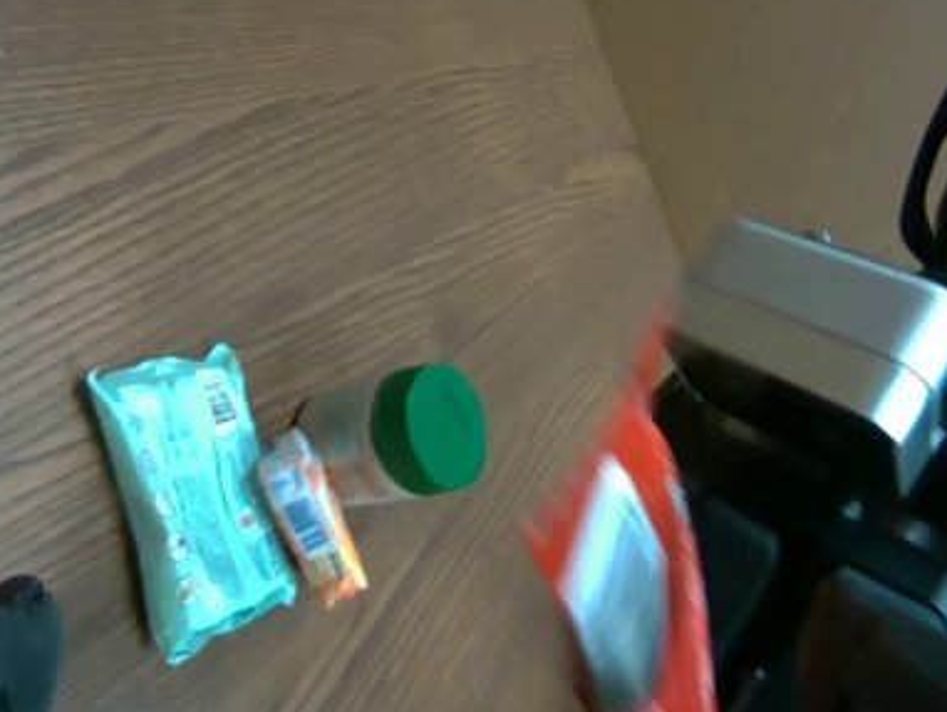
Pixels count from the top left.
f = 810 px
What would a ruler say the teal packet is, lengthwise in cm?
Around 12.6 centimeters.
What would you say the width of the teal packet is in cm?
Around 5.8 centimeters.
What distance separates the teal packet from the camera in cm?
Around 36.4 centimeters.
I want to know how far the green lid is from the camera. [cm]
Around 39.7 centimeters.
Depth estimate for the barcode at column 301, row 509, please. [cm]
Around 37.2 centimeters.
